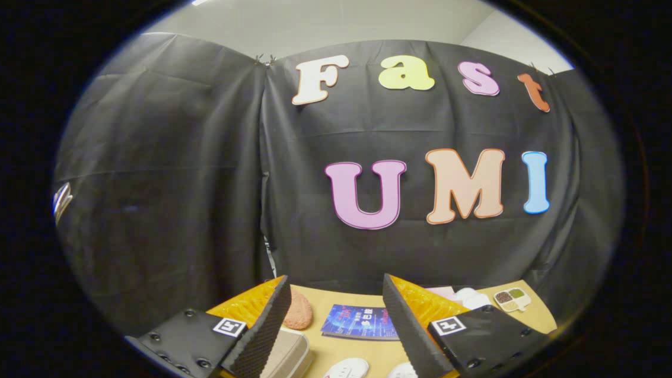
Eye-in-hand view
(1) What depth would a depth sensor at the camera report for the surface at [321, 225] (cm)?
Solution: 82.1 cm
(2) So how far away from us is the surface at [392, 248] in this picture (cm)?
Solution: 73.2 cm
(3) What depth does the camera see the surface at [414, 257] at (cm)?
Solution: 70.1 cm
